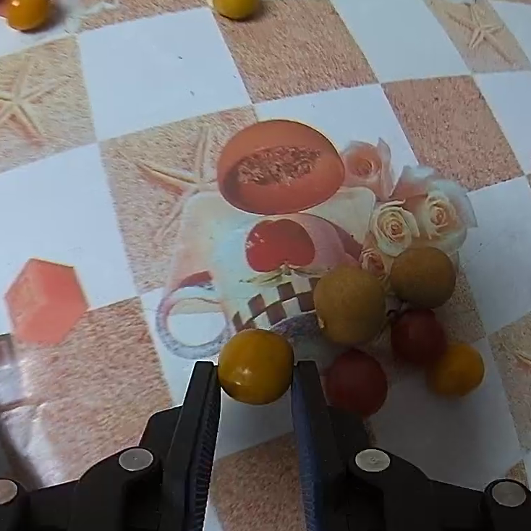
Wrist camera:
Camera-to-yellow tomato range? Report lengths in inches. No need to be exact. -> 4
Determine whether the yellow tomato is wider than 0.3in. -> Yes
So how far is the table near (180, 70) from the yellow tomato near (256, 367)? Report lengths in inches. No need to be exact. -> 5
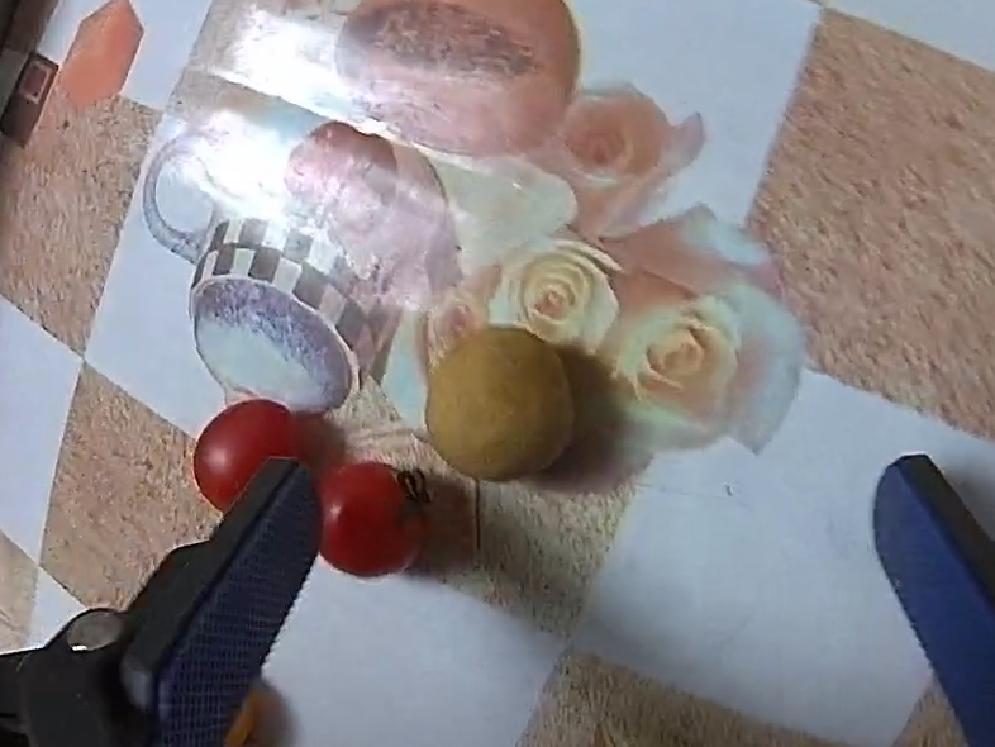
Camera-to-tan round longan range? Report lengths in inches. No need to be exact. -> 5
